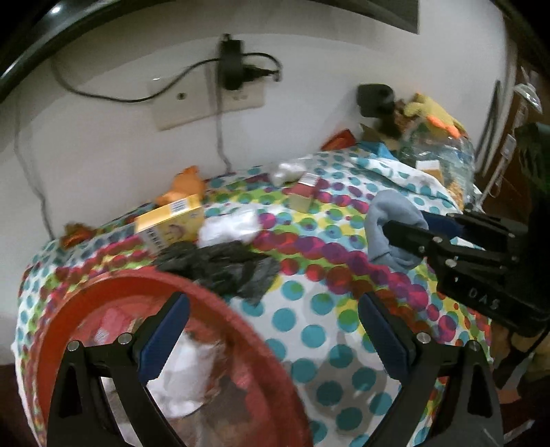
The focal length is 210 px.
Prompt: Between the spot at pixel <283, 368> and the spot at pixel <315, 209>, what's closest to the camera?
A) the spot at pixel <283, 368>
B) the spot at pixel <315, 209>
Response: A) the spot at pixel <283, 368>

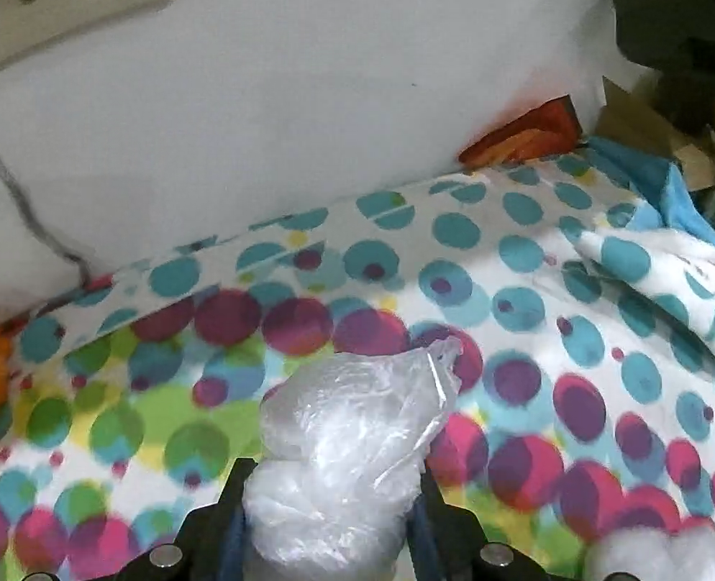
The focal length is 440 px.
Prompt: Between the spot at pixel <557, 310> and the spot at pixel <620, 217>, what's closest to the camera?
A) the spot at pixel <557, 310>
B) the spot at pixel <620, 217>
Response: A) the spot at pixel <557, 310>

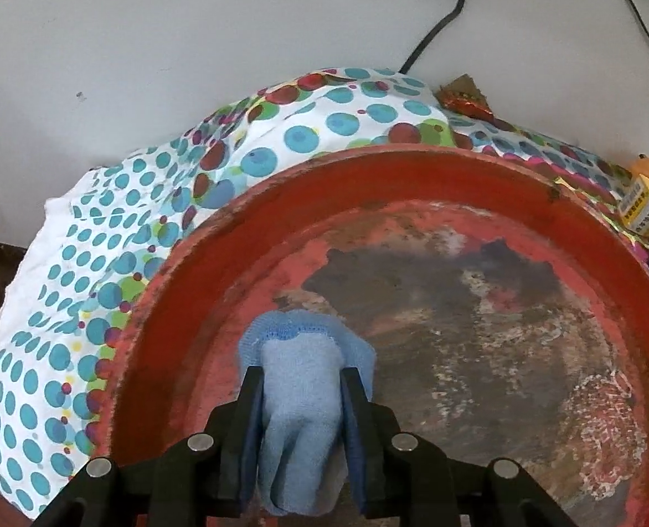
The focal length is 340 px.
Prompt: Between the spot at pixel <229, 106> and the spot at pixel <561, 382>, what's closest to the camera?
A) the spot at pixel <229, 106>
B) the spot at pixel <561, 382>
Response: B) the spot at pixel <561, 382>

